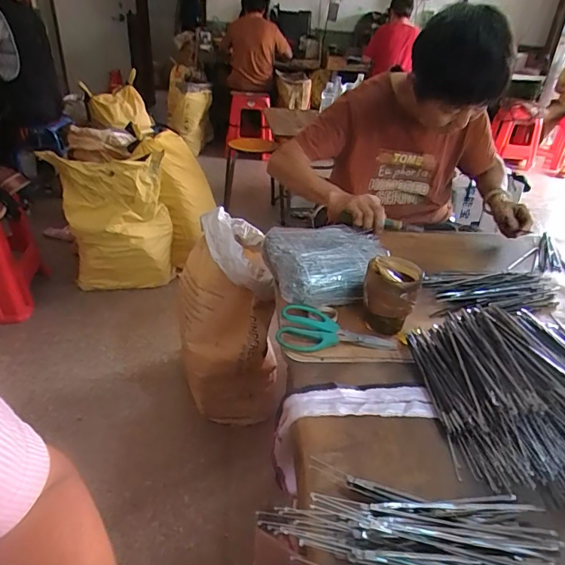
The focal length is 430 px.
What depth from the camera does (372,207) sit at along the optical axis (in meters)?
0.862

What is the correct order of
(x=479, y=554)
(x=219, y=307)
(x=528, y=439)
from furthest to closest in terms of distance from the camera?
(x=219, y=307), (x=528, y=439), (x=479, y=554)

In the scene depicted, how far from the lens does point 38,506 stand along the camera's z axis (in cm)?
29.6

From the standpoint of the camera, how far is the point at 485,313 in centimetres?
64.9

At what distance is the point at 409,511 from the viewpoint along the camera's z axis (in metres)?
0.417

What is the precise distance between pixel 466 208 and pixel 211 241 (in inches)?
78.32

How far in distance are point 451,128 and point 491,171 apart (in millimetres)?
414

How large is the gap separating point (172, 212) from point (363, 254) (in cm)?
126.4

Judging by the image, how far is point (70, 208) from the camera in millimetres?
1653

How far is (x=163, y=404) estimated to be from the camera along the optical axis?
54.50 inches

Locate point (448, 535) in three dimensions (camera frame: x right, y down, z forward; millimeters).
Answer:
(155, 237, 405)

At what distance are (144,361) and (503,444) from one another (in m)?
1.271

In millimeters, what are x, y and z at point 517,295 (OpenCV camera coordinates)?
(460, 26, 847)

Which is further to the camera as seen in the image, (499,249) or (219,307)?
(219,307)

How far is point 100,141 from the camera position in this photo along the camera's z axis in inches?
69.67

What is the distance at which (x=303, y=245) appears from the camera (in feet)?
2.690

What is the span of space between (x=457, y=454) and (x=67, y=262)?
2.173 meters

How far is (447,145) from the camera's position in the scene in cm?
109.5

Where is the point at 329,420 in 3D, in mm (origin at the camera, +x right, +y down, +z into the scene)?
(60, 175, 549)

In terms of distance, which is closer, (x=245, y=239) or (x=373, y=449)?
(x=373, y=449)

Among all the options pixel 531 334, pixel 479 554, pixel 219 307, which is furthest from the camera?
pixel 219 307

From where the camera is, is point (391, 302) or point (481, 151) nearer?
point (391, 302)

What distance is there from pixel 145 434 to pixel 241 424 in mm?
289
